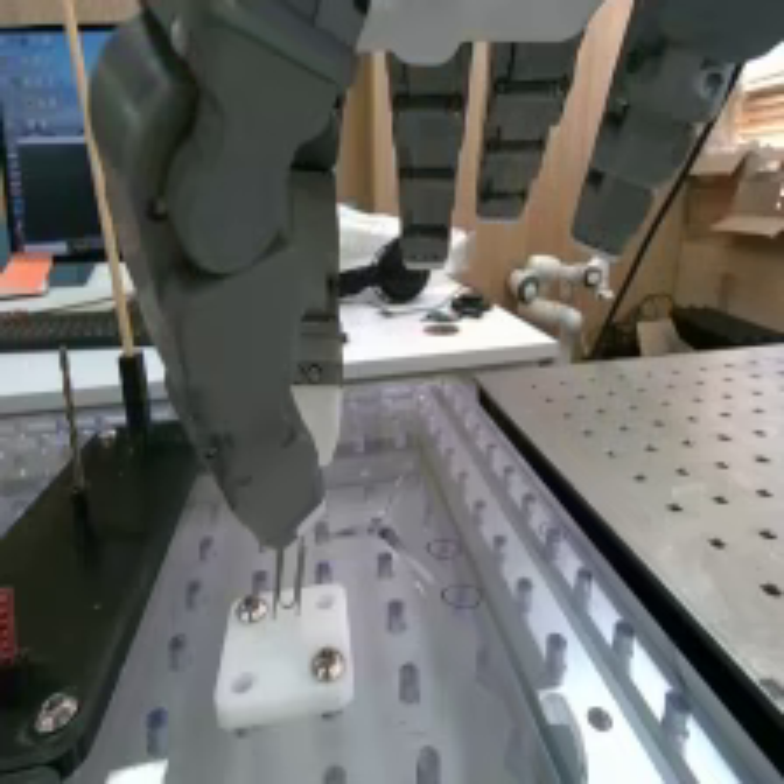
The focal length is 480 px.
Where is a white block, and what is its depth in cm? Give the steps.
Pixel: (281, 656)
Edges: (225, 635), (348, 635)
Span in pixels = 348 - 225 = 123 px
True span ~ 3.9 cm
Depth = focal length * true span / span in pixels = 480 * 3.9 / 123 = 15.2 cm
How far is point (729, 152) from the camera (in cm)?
263.9
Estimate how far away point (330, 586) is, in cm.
17.0
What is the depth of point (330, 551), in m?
0.201
